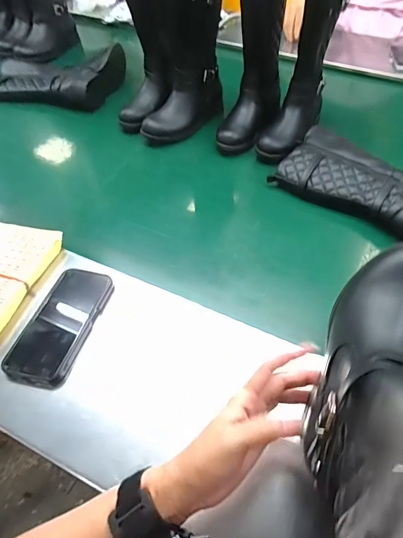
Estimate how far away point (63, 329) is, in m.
0.503
